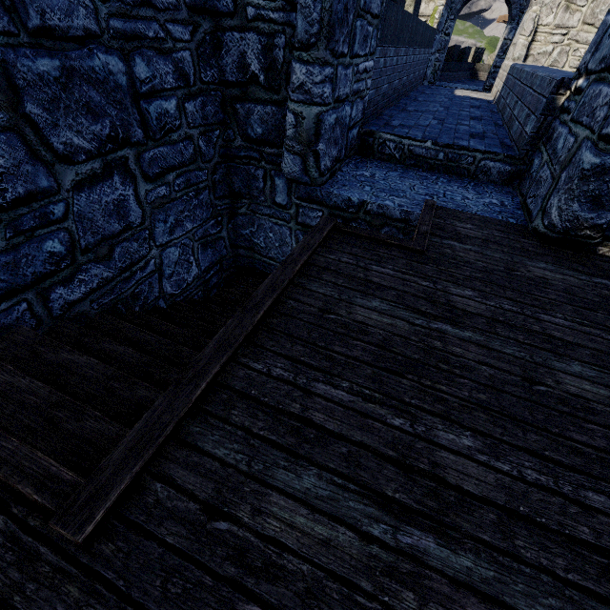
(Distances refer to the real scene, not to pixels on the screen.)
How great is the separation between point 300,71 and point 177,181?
200 cm

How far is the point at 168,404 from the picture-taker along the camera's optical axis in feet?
5.52

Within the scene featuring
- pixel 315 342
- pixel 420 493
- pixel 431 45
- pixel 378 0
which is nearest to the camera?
pixel 420 493

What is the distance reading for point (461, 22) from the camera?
7094 cm

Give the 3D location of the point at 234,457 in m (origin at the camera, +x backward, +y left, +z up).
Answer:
(-1.57, 0.36, -0.78)

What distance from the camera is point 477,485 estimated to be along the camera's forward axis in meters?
1.56

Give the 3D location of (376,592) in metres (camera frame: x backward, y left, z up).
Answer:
(-1.23, -0.29, -1.16)

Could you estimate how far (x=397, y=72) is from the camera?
717 centimetres

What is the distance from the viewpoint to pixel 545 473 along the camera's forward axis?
1.64 metres

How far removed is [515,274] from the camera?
122 inches

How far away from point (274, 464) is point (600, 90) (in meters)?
4.82

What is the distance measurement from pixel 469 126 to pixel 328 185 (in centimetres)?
433

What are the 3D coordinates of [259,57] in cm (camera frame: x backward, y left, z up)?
(-376, 56, 305)

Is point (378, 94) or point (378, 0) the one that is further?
point (378, 94)

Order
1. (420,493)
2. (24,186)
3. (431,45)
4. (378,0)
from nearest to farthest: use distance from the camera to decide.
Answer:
(420,493), (24,186), (378,0), (431,45)

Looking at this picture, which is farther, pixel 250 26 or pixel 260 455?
pixel 250 26

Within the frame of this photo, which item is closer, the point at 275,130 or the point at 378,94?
the point at 275,130

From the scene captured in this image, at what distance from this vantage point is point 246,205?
5109 millimetres

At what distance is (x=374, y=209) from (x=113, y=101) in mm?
3201

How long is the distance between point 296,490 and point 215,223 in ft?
14.7

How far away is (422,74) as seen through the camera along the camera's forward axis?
460 inches

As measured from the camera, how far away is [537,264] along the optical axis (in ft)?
10.8

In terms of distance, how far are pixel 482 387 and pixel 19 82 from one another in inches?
156
